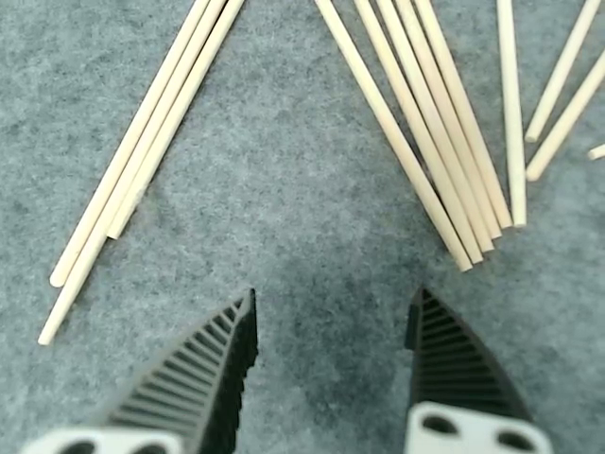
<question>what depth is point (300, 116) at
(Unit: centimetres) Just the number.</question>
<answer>16.6</answer>
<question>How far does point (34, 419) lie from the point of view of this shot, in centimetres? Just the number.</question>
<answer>14.7</answer>
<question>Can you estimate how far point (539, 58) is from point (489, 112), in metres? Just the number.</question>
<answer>0.030</answer>
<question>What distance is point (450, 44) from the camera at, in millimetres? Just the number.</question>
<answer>170</answer>
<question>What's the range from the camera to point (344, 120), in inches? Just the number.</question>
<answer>6.5</answer>
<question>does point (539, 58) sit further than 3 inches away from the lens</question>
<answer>Yes</answer>
